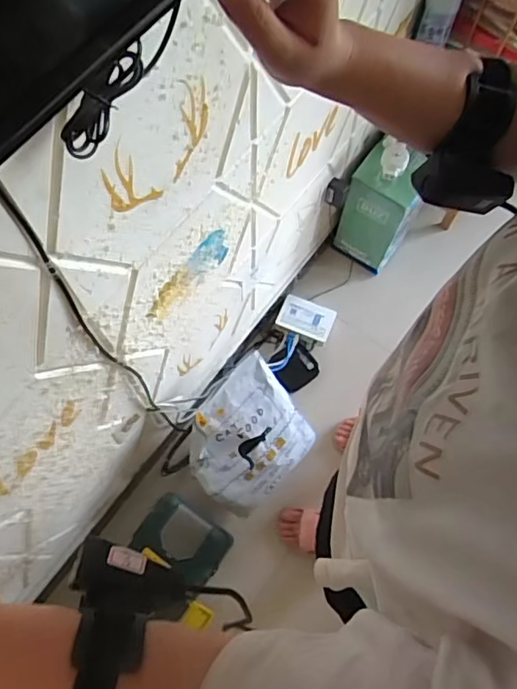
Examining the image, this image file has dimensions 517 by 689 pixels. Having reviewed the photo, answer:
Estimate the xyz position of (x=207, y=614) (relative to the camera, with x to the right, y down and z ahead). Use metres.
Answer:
(-0.108, 0.573, 1.167)

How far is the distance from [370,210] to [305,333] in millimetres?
348

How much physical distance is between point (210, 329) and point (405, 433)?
0.85 metres

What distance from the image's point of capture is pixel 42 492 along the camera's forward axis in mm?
903

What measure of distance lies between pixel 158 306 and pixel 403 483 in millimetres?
598

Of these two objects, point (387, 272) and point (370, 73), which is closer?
point (370, 73)

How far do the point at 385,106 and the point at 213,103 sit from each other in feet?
1.06

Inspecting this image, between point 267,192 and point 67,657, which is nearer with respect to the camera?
point 67,657

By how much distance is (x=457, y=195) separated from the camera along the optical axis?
387 millimetres

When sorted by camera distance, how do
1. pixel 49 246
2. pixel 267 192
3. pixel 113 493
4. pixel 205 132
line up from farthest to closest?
pixel 113 493
pixel 267 192
pixel 205 132
pixel 49 246

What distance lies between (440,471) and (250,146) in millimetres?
623

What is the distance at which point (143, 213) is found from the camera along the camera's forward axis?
65.3 cm

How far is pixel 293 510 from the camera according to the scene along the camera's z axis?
1300mm

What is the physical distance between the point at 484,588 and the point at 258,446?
3.263 ft

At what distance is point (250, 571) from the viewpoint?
60.22 inches

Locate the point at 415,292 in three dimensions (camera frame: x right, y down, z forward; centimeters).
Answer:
(44.2, -14.6, 154.7)

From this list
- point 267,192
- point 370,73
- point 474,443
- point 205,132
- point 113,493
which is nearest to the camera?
point 474,443

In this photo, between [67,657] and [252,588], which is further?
[252,588]

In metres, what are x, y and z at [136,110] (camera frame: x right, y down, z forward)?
(-0.118, -0.226, 0.531)

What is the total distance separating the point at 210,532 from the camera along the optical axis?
113.9cm

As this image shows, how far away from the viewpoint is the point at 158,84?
0.54 m

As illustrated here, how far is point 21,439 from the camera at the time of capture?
729 millimetres

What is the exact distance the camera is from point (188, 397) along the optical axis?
1.28m
